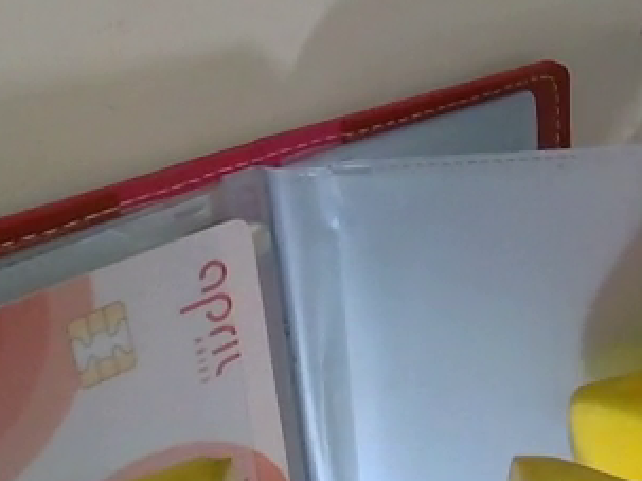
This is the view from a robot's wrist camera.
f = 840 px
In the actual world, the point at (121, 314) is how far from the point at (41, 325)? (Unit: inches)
I'd say 0.5 inches.

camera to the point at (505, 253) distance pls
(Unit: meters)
It's about 0.135 meters away.

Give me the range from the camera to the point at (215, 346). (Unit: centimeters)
Around 13.5 centimeters.

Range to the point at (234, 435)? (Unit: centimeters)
Close to 14.1 centimeters.

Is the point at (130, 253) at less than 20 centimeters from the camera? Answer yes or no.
Yes.

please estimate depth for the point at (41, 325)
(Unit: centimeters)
11.7 centimeters.

